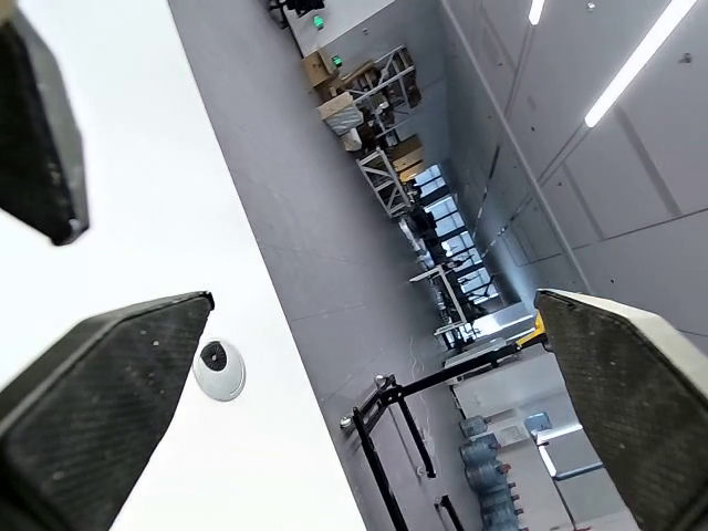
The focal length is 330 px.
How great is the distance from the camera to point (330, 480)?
34.6 cm

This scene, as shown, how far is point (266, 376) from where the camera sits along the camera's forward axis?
32.6cm

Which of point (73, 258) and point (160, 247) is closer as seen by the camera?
point (73, 258)

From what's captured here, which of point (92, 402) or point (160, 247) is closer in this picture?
point (92, 402)

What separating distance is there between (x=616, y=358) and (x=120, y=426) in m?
0.098

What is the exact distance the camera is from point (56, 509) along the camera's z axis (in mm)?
51

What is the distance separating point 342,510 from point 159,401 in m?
0.337

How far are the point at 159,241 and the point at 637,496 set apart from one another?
0.322m

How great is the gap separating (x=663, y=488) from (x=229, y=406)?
274 millimetres

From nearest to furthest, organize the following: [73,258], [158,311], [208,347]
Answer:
[158,311] < [73,258] < [208,347]

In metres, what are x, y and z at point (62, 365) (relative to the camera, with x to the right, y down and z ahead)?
(-0.048, 0.013, 0.053)

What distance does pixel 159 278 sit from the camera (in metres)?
0.266

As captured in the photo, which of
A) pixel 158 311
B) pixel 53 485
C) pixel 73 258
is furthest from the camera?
pixel 73 258

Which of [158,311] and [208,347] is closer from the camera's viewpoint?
[158,311]

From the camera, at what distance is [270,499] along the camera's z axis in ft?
0.878

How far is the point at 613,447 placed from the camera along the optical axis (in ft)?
0.229

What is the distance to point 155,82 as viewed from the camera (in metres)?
0.372

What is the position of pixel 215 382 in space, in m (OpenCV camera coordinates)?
(-0.118, 0.079, 0.269)

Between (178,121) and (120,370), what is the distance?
40.9 cm

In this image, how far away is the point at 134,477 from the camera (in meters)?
0.069

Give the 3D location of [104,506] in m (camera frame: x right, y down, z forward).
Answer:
(-0.048, 0.041, 0.061)

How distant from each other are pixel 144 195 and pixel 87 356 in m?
0.286

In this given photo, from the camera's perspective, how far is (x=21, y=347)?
166mm
